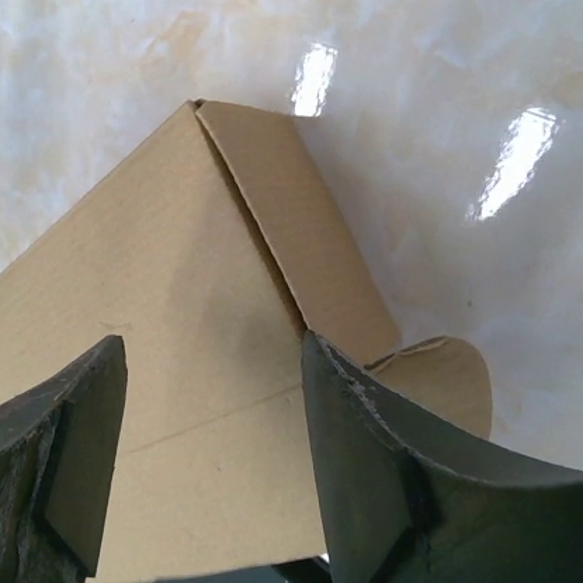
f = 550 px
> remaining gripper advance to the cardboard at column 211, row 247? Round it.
3cm.
